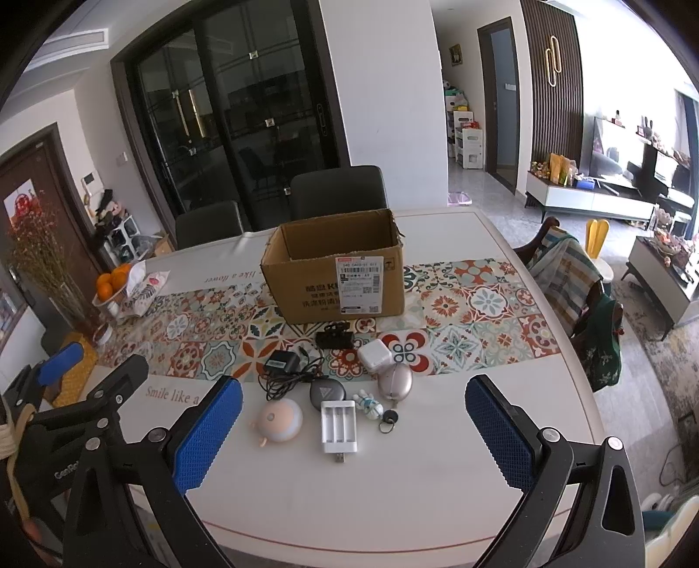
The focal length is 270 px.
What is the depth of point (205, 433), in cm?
7.7
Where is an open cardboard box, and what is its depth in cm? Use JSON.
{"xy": [337, 275], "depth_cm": 43.6}
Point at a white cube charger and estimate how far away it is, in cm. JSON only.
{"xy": [375, 356], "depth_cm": 41.2}
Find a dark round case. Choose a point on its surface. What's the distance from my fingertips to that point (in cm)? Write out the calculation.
Where the fingertips would meet: at (355, 375), depth ≈ 12.9 cm
Dark round case: at (327, 393), depth ≈ 37.9 cm
Ahead = object depth - fingertip depth = 37.9 - 12.9 = 25.0 cm
Right of the fingertips ≈ -4.0 cm
Down from the fingertips ≈ 10.0 cm
Distance = √(ahead² + right² + down²) = √(25.0² + (-4.0)² + 10.0²) = 27.2 cm
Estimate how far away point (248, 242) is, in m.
0.84
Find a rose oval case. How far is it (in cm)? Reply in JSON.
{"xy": [396, 385], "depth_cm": 37.1}
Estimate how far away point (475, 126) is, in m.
2.92
